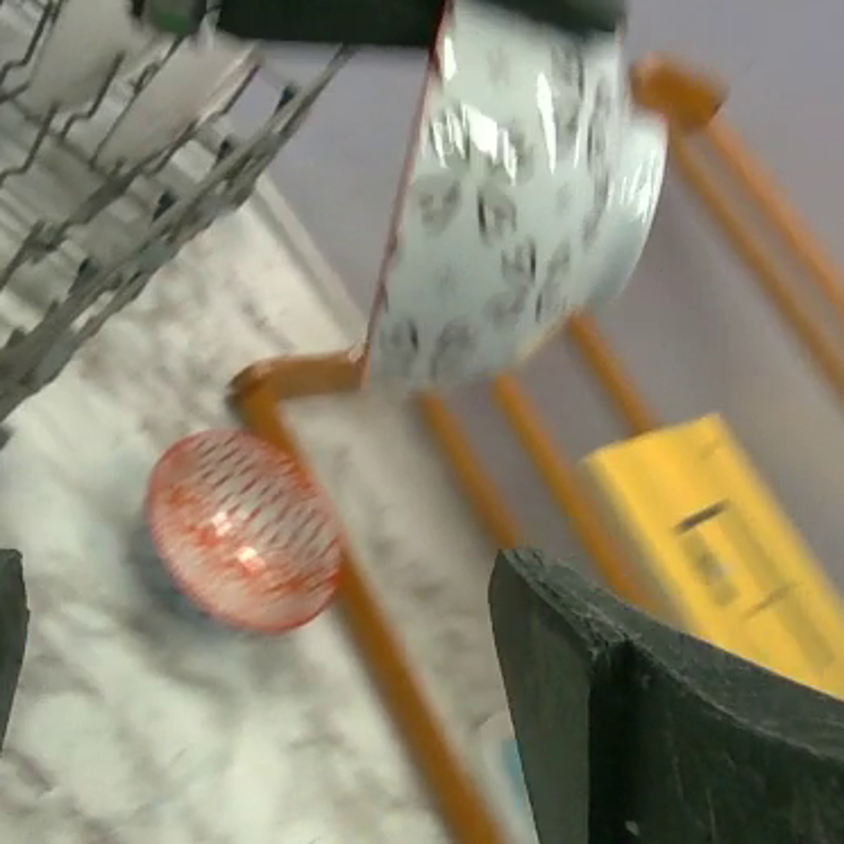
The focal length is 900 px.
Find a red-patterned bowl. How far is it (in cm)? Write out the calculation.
Location: (243, 529)
Opposite edges: (176, 442), (309, 620)
Size in the image = sqrt((309 - 176)**2 + (620 - 442)**2) = 222 px
Physical size ~ 11.8 cm
Depth = focal length * physical size / size in the image = 900 * 11.8 / 222 = 47.8 cm
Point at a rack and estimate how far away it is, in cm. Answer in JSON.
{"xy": [713, 159], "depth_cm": 51.9}
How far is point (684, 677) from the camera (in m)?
0.088
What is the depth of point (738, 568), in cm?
51.3
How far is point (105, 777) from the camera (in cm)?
42.0
